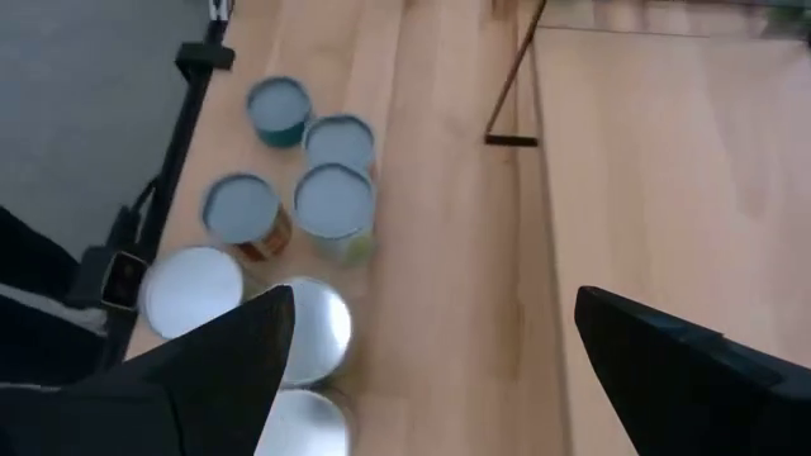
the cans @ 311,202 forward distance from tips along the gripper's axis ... 8in
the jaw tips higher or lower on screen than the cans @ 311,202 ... lower
